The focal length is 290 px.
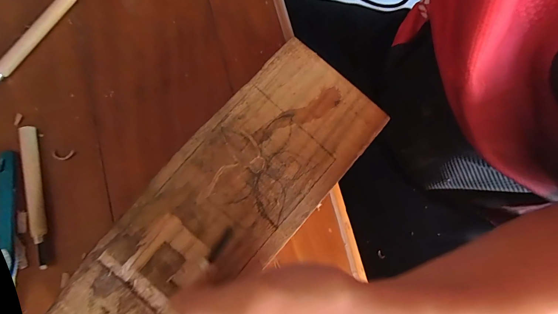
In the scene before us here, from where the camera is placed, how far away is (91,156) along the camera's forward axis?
26.9cm

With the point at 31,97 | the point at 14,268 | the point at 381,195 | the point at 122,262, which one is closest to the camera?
the point at 122,262

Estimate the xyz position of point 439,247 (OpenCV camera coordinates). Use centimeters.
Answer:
(19.8, 11.2, 35.6)

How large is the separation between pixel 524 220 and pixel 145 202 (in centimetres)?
28.9

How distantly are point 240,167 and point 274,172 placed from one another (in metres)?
0.028

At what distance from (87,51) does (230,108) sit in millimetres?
168

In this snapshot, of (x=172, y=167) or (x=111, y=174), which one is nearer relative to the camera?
(x=172, y=167)

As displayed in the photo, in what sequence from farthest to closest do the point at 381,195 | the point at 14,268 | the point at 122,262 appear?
the point at 381,195
the point at 14,268
the point at 122,262

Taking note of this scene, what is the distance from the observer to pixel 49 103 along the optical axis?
0.276m

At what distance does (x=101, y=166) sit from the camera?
268 mm

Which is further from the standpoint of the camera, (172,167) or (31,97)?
(31,97)

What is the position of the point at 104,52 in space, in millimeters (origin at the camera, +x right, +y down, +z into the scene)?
(-174, -105, 287)

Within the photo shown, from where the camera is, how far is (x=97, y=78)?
0.282m

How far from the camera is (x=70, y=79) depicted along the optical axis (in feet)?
0.916

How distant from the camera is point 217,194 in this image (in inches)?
9.02

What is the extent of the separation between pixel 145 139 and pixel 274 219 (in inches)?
5.68

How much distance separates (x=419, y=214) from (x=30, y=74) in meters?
0.453

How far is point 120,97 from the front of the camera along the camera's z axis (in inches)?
11.04

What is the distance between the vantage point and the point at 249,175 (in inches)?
9.15

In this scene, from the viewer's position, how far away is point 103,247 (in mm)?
221

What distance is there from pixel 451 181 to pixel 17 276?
0.445 meters

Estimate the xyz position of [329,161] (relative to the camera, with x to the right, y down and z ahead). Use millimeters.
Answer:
(41, 4, 237)

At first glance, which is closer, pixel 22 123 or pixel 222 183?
pixel 222 183
